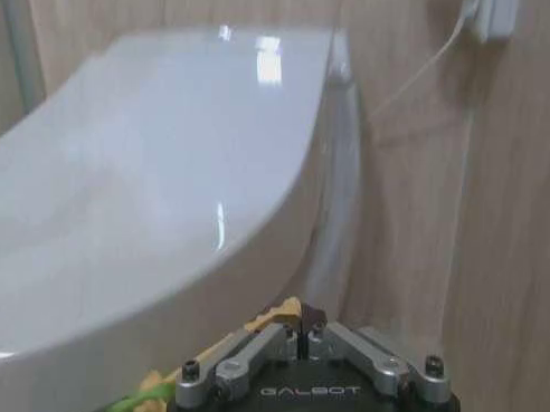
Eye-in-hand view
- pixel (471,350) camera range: 26.8 in
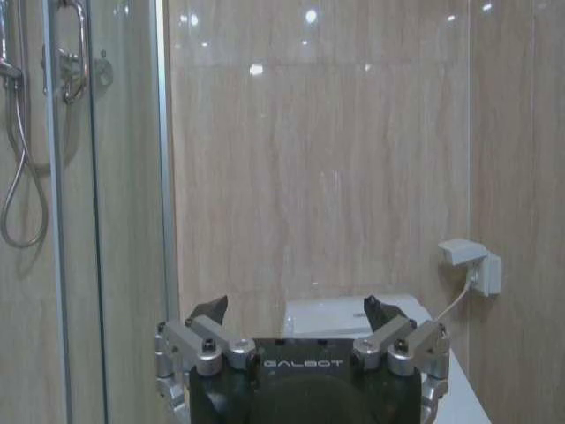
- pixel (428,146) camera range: 41.4 in
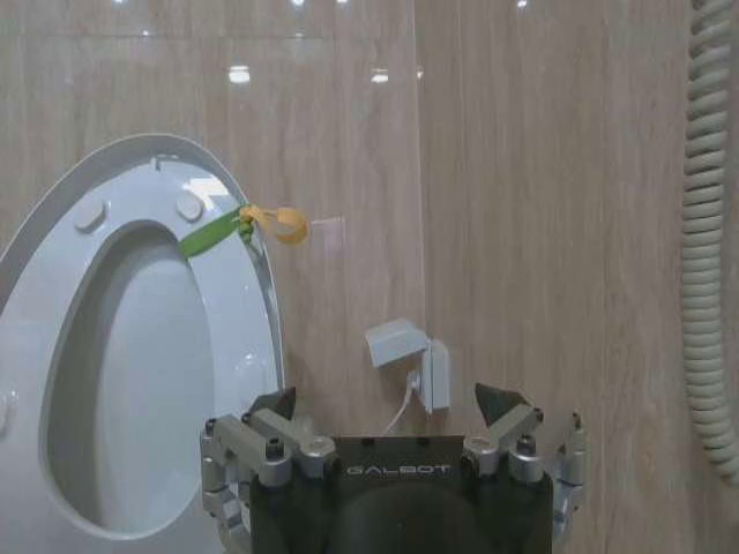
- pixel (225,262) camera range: 20.5 in
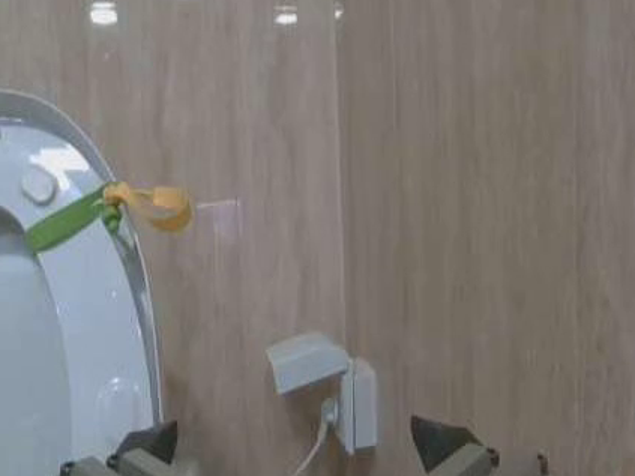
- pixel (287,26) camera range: 34.8 in
